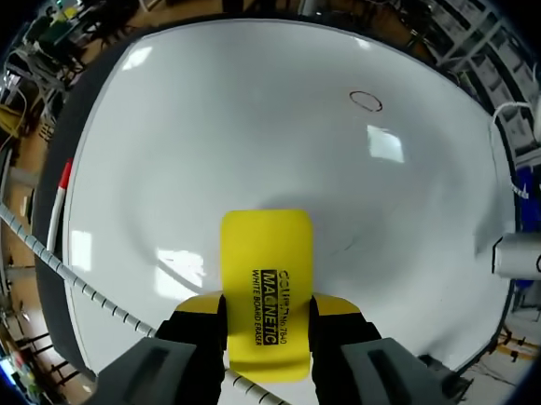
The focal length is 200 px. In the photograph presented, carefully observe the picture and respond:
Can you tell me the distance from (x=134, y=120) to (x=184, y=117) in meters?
0.068

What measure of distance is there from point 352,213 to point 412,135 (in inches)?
5.31

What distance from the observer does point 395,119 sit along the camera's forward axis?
0.597 ft

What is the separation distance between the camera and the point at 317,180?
0.545 ft

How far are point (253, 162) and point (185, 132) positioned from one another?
7.5cm

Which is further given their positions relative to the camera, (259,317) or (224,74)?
(224,74)

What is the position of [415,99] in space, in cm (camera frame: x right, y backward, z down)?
(20.3, -19.1, -14.8)

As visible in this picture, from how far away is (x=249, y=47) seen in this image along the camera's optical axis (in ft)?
0.629

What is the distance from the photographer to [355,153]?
17.2 cm

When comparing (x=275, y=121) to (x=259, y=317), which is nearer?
(x=259, y=317)

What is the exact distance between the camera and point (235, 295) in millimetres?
88

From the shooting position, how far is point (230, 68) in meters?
0.184

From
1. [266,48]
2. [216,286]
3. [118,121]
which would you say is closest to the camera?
[216,286]

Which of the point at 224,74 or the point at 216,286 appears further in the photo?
the point at 224,74

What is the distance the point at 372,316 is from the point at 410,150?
0.599ft

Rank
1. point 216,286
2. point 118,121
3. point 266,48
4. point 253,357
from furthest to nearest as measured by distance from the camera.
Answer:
point 266,48 > point 118,121 > point 216,286 > point 253,357

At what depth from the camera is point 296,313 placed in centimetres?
8.7

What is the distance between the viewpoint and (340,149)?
172mm

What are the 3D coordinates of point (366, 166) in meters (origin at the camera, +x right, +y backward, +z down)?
(0.091, -0.170, -0.035)

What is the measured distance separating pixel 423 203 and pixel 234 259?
0.203m

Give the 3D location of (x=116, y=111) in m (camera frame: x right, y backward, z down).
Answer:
(-0.196, -0.173, -0.120)

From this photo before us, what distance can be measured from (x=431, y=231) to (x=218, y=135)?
245 millimetres

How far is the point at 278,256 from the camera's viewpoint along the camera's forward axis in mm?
93
